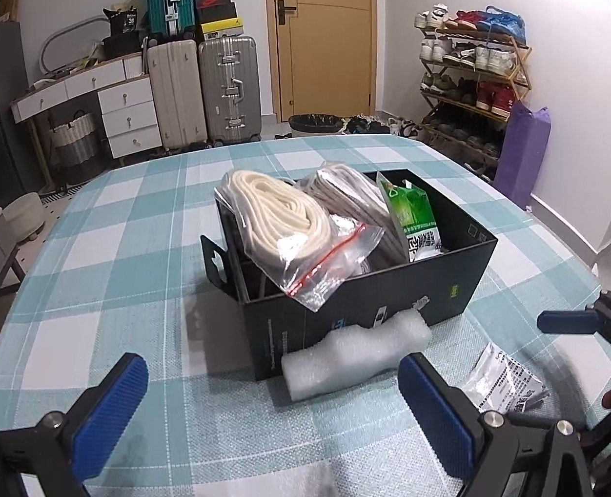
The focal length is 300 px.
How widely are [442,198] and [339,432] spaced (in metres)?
0.188

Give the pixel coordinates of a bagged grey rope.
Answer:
[349, 193]

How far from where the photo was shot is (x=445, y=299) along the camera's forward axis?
0.194m

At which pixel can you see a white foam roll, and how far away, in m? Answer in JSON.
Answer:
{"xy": [354, 354], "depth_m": 0.153}

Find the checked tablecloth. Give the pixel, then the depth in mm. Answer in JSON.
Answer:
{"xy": [105, 285], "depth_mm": 234}

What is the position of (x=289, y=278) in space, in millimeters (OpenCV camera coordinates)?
(-7, 14, 139)

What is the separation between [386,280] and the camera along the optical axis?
15.5 cm

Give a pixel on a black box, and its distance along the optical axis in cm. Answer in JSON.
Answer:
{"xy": [373, 305], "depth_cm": 16.4}

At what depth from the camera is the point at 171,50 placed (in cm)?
132.7

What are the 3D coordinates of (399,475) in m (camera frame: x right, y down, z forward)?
(0.057, 0.124, 0.126)

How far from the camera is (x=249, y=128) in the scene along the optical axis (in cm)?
179.3

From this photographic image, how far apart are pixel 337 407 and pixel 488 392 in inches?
4.17

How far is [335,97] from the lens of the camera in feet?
7.655

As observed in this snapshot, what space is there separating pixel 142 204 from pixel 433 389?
393 millimetres

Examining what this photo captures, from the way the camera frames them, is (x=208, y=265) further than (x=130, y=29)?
No

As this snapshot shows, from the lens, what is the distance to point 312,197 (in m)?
0.199

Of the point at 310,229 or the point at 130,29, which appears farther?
the point at 130,29

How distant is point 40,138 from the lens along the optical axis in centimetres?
136.9

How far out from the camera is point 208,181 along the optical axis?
40.8 centimetres

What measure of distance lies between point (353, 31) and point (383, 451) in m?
2.693

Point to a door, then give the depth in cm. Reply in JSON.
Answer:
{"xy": [319, 27], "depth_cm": 190.3}

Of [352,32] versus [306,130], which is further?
[352,32]

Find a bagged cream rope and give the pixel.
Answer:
[280, 222]
